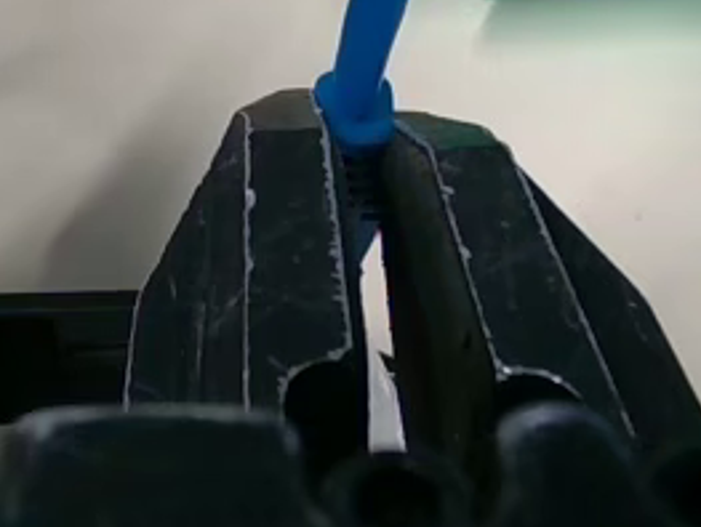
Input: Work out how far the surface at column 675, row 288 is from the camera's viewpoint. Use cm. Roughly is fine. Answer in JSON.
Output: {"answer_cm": 19}
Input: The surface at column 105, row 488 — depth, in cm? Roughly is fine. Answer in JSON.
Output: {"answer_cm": 6}
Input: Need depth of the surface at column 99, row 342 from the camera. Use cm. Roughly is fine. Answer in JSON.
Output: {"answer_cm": 15}
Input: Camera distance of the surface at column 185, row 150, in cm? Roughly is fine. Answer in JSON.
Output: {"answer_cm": 22}
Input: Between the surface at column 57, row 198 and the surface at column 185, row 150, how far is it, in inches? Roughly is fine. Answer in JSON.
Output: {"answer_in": 1}
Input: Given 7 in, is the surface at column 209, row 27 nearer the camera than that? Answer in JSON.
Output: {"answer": false}
